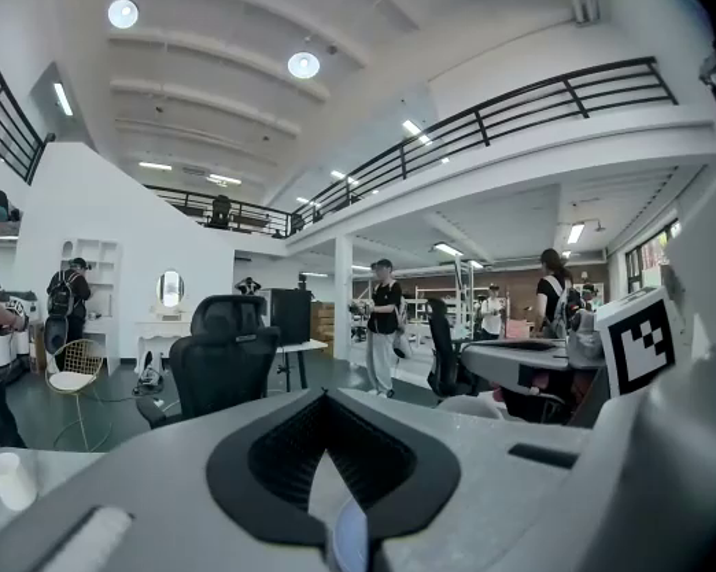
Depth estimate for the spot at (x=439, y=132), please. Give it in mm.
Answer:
2613 mm
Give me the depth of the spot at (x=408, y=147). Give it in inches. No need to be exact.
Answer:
118 in
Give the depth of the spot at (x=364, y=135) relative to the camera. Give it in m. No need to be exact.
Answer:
4.56 m
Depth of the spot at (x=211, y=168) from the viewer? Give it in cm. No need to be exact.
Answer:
492 cm
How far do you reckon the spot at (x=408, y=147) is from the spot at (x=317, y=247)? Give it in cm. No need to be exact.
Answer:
279 cm
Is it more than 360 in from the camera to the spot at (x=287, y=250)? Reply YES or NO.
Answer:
NO
